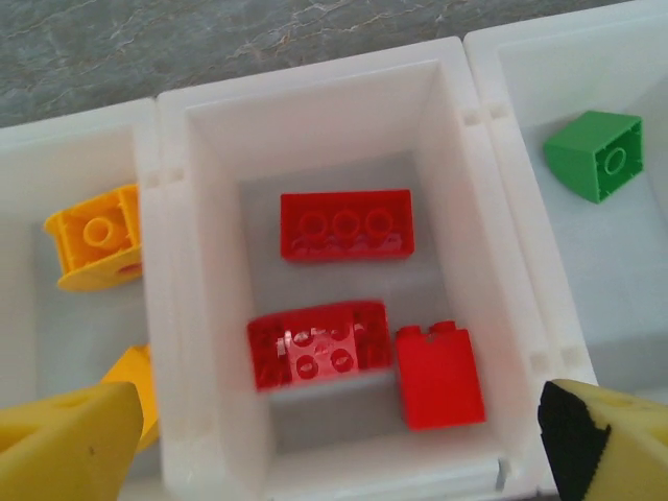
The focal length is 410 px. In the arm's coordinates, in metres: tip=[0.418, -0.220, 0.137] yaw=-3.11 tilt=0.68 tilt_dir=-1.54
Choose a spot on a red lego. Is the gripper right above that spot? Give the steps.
Red lego: pixel (442, 396)
Going straight down, the gripper lands at: (337, 378)
Offset right in the image ≈ 0.044 m
Offset up in the image ≈ -0.007 m
Image right, in the arm's axes = (cos(yaw), sin(yaw)) = (cos(-3.11), sin(-3.11)) = (-1.000, -0.032)
Image up, in the arm's axes = (-sin(yaw), cos(yaw)) = (0.032, -1.000)
Move = offset right × image right + offset up × image up = 0.044 × (-1.000, -0.032) + (-0.007) × (0.032, -1.000) = (-0.044, 0.006) m
New position = tip + move = (0.418, -0.220) + (-0.044, 0.006) = (0.374, -0.214) m
Distance to move = √((-0.044)² + 0.006²) = 0.044 m
Lined up (within 0.02 m)? 0.044 ≥ 0.02, so no
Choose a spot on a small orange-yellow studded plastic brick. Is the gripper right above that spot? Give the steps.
Small orange-yellow studded plastic brick: pixel (96, 234)
Going straight down, the gripper lands at: (337, 378)
Offset right in the image ≈ -0.111 m
Offset up in the image ≈ 0.066 m
Image right, in the arm's axes = (cos(yaw), sin(yaw)) = (cos(-3.11), sin(-3.11)) = (-1.000, -0.032)
Image up, in the arm's axes = (-sin(yaw), cos(yaw)) = (0.032, -1.000)
Move = offset right × image right + offset up × image up = -0.111 × (-1.000, -0.032) + 0.066 × (0.032, -1.000) = (0.113, -0.062) m
New position = tip + move = (0.418, -0.220) + (0.113, -0.062) = (0.531, -0.282) m
Distance to move = √(0.113² + (-0.062)²) = 0.129 m
Lined up (within 0.02 m)? 0.129 ≥ 0.02, so no
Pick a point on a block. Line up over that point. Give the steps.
Block: pixel (595, 153)
Going straight down, the gripper lands at: (337, 378)
Offset right in the image ≈ 0.128 m
Offset up in the image ≈ 0.104 m
Image right, in the arm's axes = (cos(yaw), sin(yaw)) = (cos(-3.11), sin(-3.11)) = (-1.000, -0.032)
Image up, in the arm's axes = (-sin(yaw), cos(yaw)) = (0.032, -1.000)
Move = offset right × image right + offset up × image up = 0.128 × (-1.000, -0.032) + 0.104 × (0.032, -1.000) = (-0.125, -0.108) m
New position = tip + move = (0.418, -0.220) + (-0.125, -0.108) = (0.293, -0.328) m
Distance to move = √((-0.125)² + (-0.108)²) = 0.165 m
Lined up before moving (within 0.02 m)? 0.165 ≥ 0.02, so no
